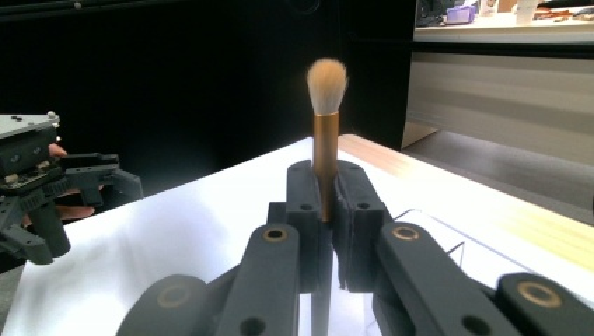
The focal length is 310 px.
lens-to-brush at pixel 325,132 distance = 0.09 metres
sensor-to-spot at 279,66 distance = 1.37 metres
nearer the camera, the spot at 201,73 or the spot at 458,79 = the spot at 201,73
